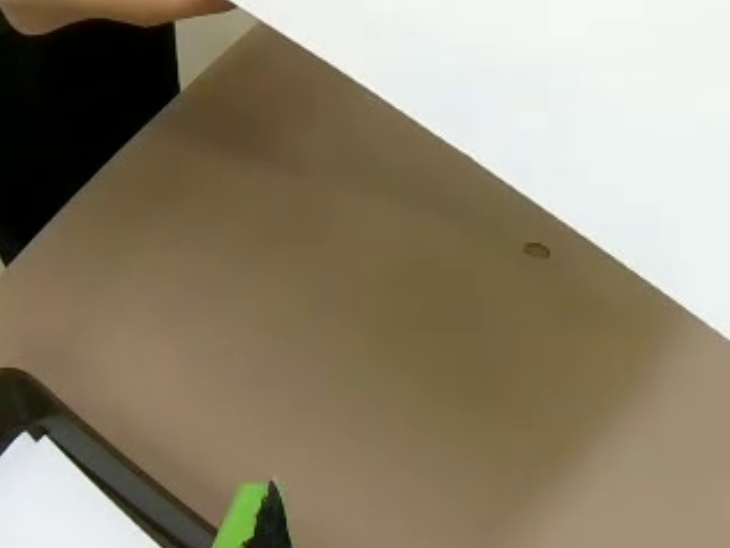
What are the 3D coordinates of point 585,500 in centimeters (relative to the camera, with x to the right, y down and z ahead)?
(11.3, 12.0, 41.8)

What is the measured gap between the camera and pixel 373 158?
50.2 centimetres

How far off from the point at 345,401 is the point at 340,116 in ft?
0.596

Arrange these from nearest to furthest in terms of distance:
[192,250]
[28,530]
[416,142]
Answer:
1. [28,530]
2. [192,250]
3. [416,142]

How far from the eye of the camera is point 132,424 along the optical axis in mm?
425

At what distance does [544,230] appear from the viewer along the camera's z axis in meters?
0.487

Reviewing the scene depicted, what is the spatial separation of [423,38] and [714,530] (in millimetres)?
306

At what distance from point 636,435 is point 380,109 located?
0.251m

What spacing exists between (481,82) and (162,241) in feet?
0.826

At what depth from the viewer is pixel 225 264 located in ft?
1.533

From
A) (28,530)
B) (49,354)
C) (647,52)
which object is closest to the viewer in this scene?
(647,52)

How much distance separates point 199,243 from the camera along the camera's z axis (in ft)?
1.549

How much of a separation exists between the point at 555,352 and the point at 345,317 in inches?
4.63

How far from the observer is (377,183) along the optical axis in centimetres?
49.5

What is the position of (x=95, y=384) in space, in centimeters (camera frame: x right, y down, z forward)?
(-14.5, 6.0, 43.3)

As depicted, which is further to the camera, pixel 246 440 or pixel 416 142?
pixel 416 142

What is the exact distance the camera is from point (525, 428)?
1.423 feet

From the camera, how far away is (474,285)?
18.45 inches

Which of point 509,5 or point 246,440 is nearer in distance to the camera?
point 509,5

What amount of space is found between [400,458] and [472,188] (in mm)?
170

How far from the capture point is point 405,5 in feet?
0.947

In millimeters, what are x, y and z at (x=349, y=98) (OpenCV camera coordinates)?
(-11, -111, 521)

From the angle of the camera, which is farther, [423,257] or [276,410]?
[423,257]
